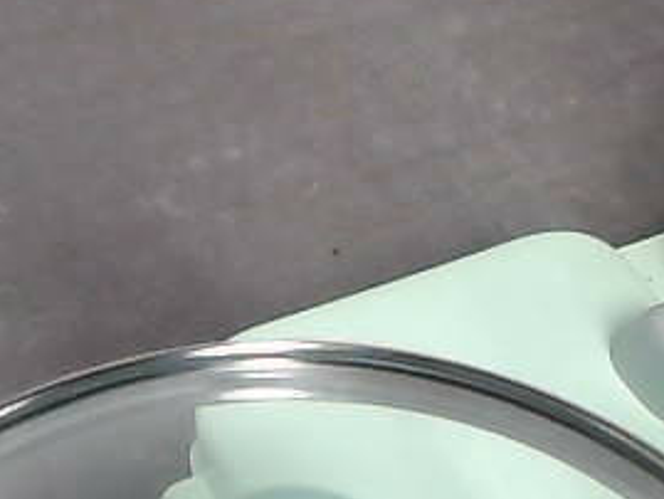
- I'm wondering how far point (x=329, y=65) is from point (x=546, y=275). Answer in centimeters.
- 24.4cm.
- From this vantage point, how far off is point (x=571, y=201) (centimeters)?
- 53.8cm.
- Work out which of point (x=329, y=65) and point (x=364, y=337) is closer to the camera.
- Point (x=364, y=337).
- Along the viewing direction, how far away is point (x=546, y=275) (centimeters)?
- 39.5cm.
